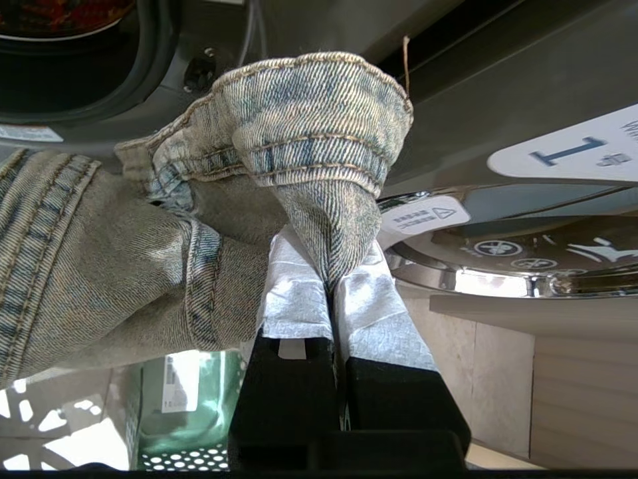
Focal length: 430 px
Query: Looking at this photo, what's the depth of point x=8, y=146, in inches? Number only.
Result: 17.7
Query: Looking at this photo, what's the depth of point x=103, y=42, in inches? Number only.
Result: 16.3
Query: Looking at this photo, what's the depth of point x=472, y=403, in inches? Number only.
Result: 52.1
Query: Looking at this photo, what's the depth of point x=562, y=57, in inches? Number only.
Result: 8.4
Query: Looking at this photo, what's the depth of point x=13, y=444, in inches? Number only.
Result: 26.6
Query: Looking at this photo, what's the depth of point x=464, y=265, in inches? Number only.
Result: 28.5
